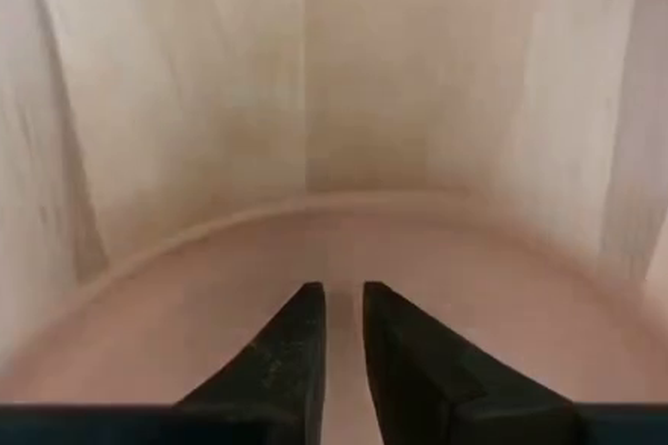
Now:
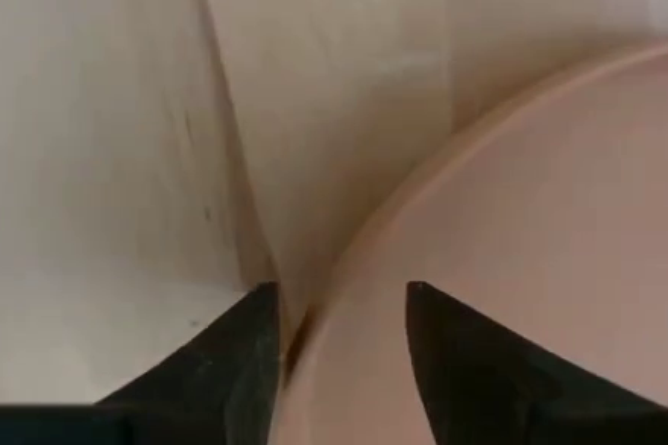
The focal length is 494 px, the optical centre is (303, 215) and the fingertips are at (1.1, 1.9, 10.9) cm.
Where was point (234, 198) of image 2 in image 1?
[71, 195]
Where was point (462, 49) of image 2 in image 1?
[320, 101]
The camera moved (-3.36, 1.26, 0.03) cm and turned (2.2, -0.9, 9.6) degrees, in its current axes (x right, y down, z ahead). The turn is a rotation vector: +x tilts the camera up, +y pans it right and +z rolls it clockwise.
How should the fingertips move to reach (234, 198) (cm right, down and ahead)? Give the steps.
Match in image 1: (71, 195)
Lens distortion: small
Corrected for the turn = (71, 195) rotated by (-2.2, 0.9, -9.6) degrees = (82, 252)
Shift in x = 82 - 234 = -152 px
Pixels from centre = 82 - 303 = -221 px
Depth = (focal length * move right - pixels from centre * move ahead) / shift = (494 * (-3.36) - (-221) * 0.03) / (-152) = (-1659.84 - (-6.63)) / (-152) = -1653.21 / (-152) = 10.9 cm
Right of the camera = (x - centre x) * depth / focal length = (234 - 303) * 10.9 / 494 = -1.5 cm
Down from the camera = (y - centre y) * depth / focal length = (198 - 215) * 10.9 / 494 = -0.4 cm
From the fingertips = (right, down, depth) - fingertips = (-1.5, -0.4, 10.9) - (1.1, 1.9, 10.9) = (-2.6, -2.3, 0.0) cm
Would the fingertips close on that exact spot? no
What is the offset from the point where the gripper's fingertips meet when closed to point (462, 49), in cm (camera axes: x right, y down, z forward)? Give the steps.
Match in image 1: (320, 101)
Lens distortion: small
Corrected for the turn = (320, 101) rotated by (-2.2, 0.9, -9.6) degrees = (310, 119)
Shift in x = 310 - 462 = -152 px
Pixels from centre = 310 - 303 = 7 px
Depth = (focal length * move right - pixels from centre * move ahead) / shift = (494 * (-3.36) - 7 * 0.03) / (-152) = (-1659.84 - 0.21) / (-152) = -1660.05 / (-152) = 10.9 cm
Right of the camera = (x - centre x) * depth / focal length = (462 - 303) * 10.9 / 494 = 3.5 cm
Down from the camera = (y - centre y) * depth / focal length = (49 - 215) * 10.9 / 494 = -3.7 cm
From the fingertips = (right, down, depth) - fingertips = (3.5, -3.7, 10.9) - (1.1, 1.9, 10.9) = (2.4, -5.6, 0.0) cm
Would the fingertips close on that exact spot? no
